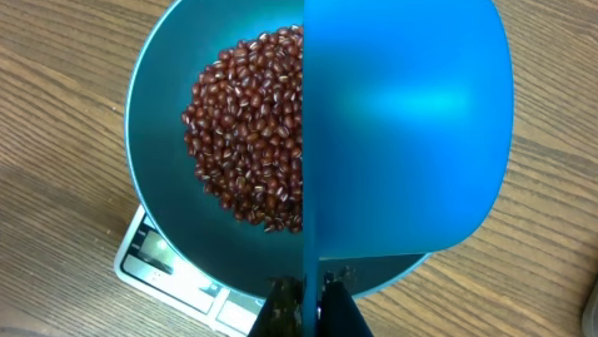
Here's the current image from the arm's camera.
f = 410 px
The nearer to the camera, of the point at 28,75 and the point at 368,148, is the point at 368,148.
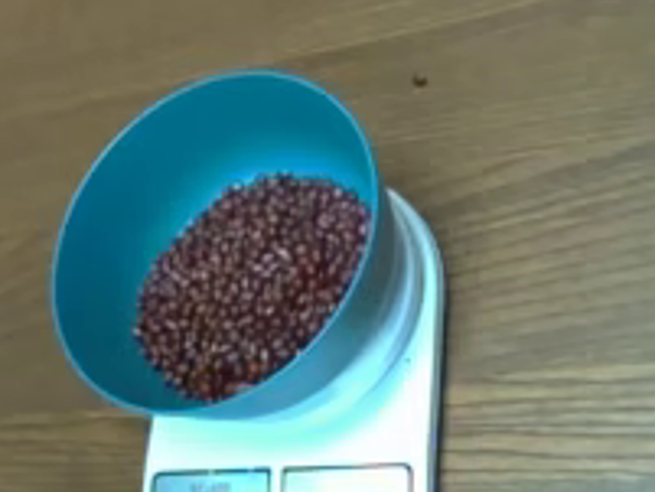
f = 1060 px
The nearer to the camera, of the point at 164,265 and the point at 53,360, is the point at 164,265.
